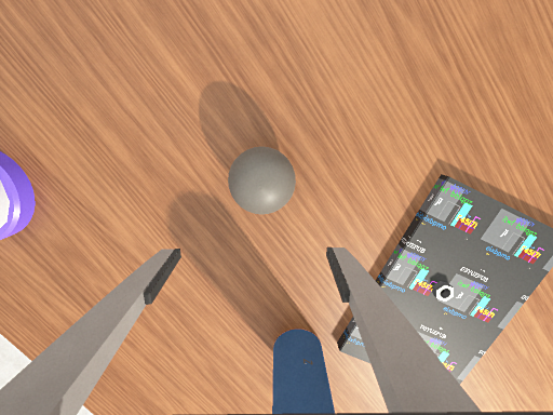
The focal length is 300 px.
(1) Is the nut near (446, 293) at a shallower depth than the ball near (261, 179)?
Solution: no
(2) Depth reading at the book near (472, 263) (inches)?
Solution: 11.3 inches
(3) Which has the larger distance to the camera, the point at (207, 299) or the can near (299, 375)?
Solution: the point at (207, 299)
